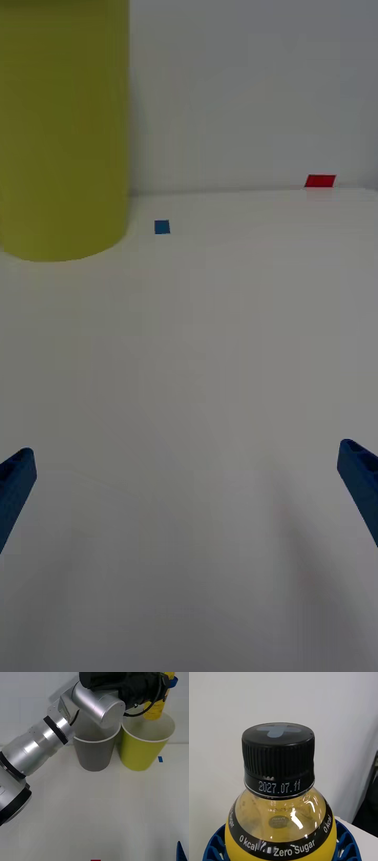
> From the viewpoint of this shot, is the spot at pixel (x=212, y=776) under 20 centimetres away? Yes or no?
No
> From the viewpoint of this shot, is the spot at pixel (x=251, y=706) under 17 centimetres away? Yes or no?
No
> From the viewpoint of this shot, is the spot at pixel (x=242, y=715) under 40 centimetres away? Yes or no?
Yes
> From the viewpoint of this shot, is the spot at pixel (x=320, y=705) under 24 centimetres away? Yes or no?
No
> From the viewpoint of this shot, is the spot at pixel (x=359, y=726) under 21 centimetres away? Yes or no?
No
> From the viewpoint of this shot, is the spot at pixel (x=366, y=810) under 200 centimetres away? Yes or no?
Yes
> Tell me the distance between the camera and the spot at pixel (x=212, y=746). In centimeters, please.
About 23.0 centimetres
> What's the length of the vector from the spot at pixel (x=242, y=715) to the spot at pixel (x=366, y=810)? In centimeters, please.
About 99.9 centimetres
